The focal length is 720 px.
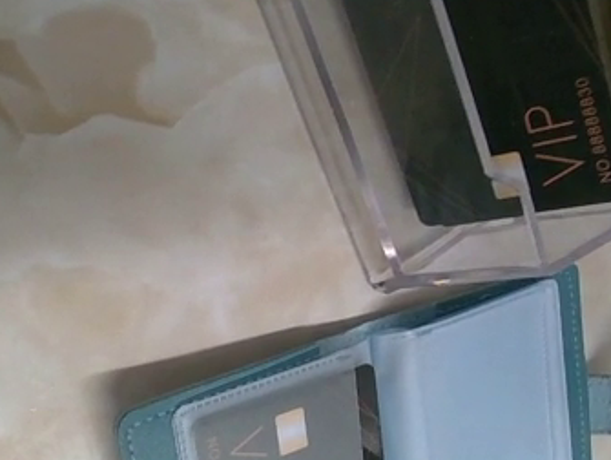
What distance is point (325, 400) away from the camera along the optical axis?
0.184 metres

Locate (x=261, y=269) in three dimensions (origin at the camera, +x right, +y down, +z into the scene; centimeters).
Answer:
(-1.1, 1.0, 18.4)

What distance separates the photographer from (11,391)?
15.1 centimetres

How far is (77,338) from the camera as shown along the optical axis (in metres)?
0.159

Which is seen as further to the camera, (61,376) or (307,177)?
(307,177)

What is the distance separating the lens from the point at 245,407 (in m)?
0.171

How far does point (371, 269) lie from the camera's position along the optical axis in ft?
0.664

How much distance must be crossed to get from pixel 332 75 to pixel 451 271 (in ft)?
0.223

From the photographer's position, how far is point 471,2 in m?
0.165

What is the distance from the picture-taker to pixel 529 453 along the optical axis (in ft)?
0.741

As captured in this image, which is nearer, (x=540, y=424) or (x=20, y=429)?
(x=20, y=429)

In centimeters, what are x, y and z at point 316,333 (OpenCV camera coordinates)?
(0.3, 2.8, 19.3)

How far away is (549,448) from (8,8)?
20.0 centimetres

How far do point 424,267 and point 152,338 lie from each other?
85 millimetres

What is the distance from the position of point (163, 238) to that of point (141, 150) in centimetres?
2.1

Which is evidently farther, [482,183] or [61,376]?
[482,183]

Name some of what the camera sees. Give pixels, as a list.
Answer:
- clear box [300,61]

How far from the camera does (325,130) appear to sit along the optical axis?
7.56 inches
